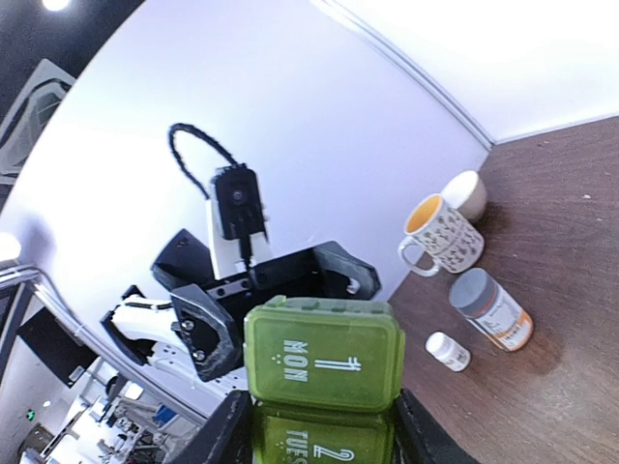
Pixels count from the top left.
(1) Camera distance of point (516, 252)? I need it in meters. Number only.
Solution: 0.427
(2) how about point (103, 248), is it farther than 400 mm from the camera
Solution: Yes.
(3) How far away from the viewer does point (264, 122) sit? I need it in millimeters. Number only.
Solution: 696
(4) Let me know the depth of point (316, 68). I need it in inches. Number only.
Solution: 27.7
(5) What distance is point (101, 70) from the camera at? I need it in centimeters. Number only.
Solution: 63.1
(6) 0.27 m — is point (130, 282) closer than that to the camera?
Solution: No.
